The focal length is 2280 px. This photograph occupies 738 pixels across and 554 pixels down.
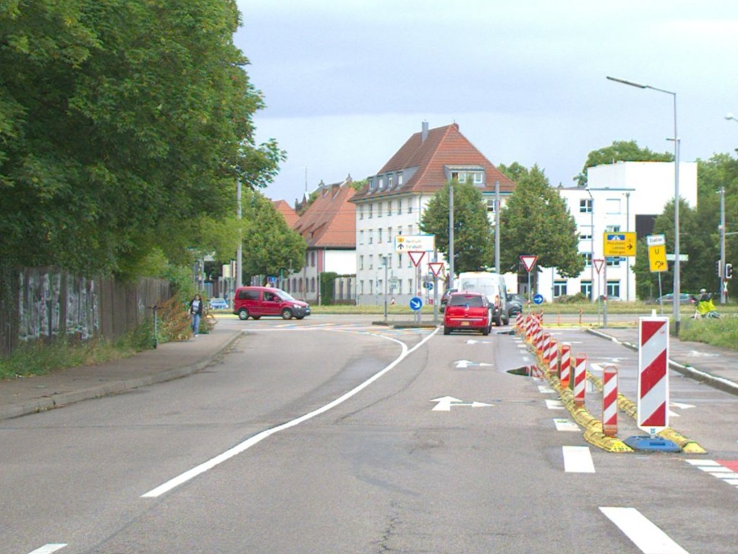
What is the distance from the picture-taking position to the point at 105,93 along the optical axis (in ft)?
123

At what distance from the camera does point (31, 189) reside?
124ft

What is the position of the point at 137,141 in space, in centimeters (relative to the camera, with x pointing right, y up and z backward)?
(-392, 228, -3882)

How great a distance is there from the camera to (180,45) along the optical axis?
123 ft

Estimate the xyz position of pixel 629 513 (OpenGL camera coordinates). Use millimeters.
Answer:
(1736, -1565, -15165)

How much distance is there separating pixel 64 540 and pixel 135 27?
2500cm

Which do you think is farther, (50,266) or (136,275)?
(136,275)

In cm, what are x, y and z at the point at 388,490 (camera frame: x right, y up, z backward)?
(14, -153, -1650)

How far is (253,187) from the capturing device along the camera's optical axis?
51367 millimetres

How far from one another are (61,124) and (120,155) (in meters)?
1.26

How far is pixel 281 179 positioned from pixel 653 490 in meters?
35.8

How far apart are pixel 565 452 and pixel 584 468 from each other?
1.74 m

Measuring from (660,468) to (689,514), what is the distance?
382cm

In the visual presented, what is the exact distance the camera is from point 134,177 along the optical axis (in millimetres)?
37870

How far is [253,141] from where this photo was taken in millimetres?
44638

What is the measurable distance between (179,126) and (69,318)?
29.4ft

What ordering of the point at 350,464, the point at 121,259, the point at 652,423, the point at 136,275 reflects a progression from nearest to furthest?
the point at 350,464
the point at 652,423
the point at 121,259
the point at 136,275

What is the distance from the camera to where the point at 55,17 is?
32.5 meters

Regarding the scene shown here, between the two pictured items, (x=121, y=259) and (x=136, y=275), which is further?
(x=136, y=275)

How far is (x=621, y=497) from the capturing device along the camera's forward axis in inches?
643

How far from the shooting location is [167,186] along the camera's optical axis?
41273 mm

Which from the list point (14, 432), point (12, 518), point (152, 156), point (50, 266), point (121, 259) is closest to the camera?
point (12, 518)

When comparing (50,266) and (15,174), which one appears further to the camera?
(50,266)
